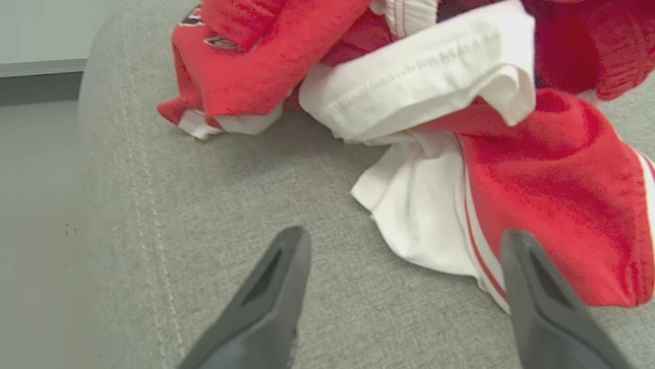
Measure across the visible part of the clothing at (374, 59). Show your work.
True size ≈ 19.4 cm
Opposite edges: (172, 39), (634, 85)
Size in the image = √((634 - 172)² + (85 - 39)²) = 464 px
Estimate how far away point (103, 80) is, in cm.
29.6
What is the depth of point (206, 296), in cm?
18.7
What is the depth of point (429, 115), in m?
0.18
